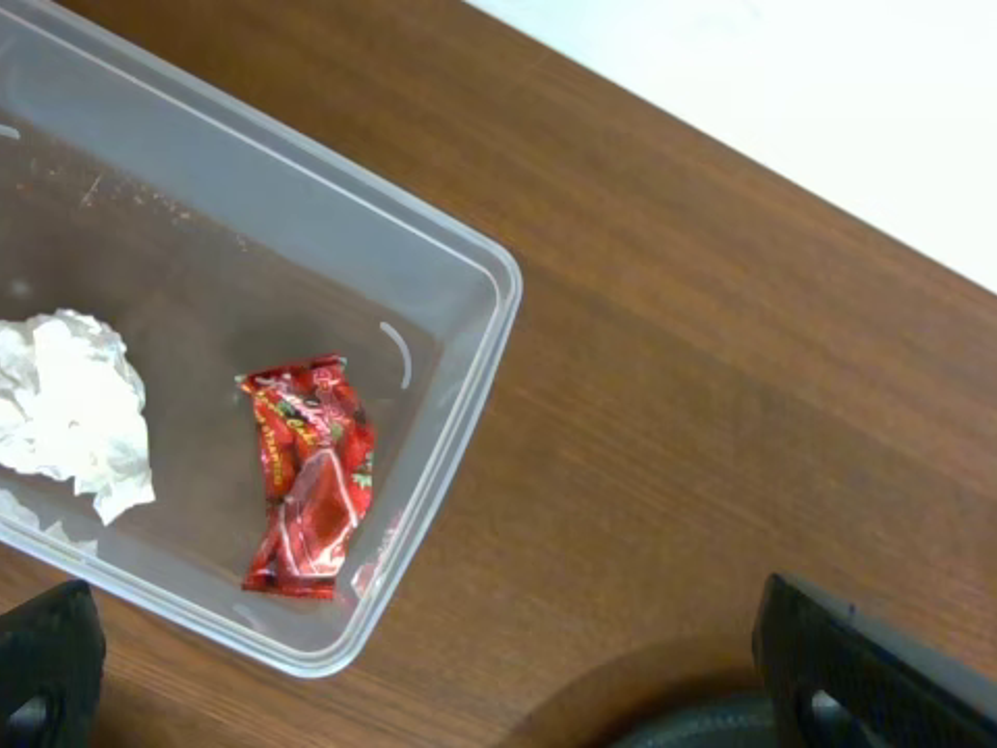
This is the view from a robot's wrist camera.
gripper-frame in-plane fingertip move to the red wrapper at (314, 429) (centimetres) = 5.7 to the left / 9.2 down
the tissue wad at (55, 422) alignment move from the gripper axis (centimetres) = 16.7 to the left / 7.6 down
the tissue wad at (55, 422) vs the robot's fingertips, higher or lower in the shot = higher
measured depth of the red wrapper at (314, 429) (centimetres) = 32.1
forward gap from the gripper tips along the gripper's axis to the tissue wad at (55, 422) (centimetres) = 18.4
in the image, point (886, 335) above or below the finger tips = above
